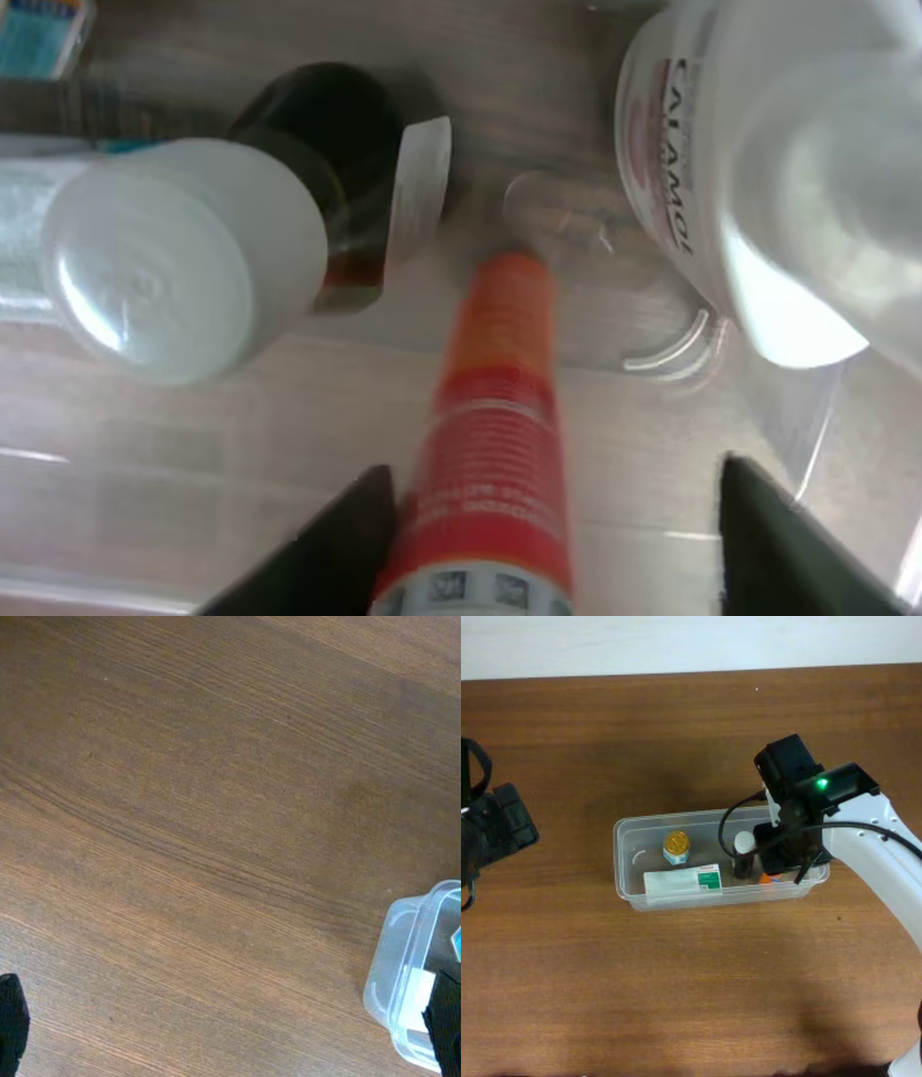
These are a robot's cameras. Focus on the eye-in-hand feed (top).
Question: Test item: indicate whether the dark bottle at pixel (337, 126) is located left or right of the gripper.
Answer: Horizontally, the dark bottle at pixel (337, 126) is offset from the gripper to the left.

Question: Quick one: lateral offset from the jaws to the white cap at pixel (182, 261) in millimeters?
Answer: To be in line with the white cap at pixel (182, 261), the fingertips should slide 42 millimetres left.

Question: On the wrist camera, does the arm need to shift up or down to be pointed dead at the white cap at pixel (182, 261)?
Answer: In the camera picture, the vertical way to aim at the white cap at pixel (182, 261) is up.

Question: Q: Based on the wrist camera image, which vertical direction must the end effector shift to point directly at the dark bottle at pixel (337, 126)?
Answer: In image space, the end effector points at the dark bottle at pixel (337, 126) after moving up.

